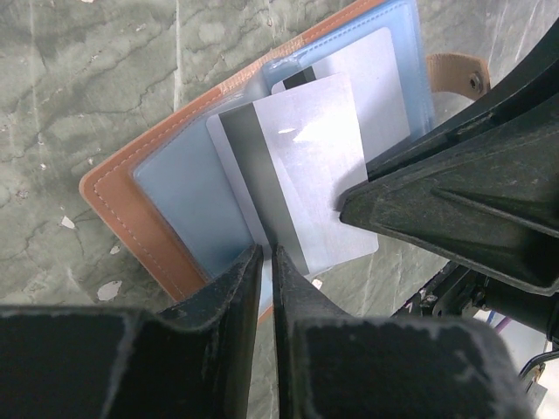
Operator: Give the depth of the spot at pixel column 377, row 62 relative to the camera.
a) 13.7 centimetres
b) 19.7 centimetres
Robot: a
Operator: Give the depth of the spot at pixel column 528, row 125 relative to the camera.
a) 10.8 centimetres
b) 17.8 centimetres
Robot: a
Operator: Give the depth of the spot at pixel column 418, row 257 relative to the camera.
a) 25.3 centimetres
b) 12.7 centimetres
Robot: a
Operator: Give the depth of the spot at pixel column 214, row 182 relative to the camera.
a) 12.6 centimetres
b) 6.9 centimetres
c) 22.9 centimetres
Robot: a
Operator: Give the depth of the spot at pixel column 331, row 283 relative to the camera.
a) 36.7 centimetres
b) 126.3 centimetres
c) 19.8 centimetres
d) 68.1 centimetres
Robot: c
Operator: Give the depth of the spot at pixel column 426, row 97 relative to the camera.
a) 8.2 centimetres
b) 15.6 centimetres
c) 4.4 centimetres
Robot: b
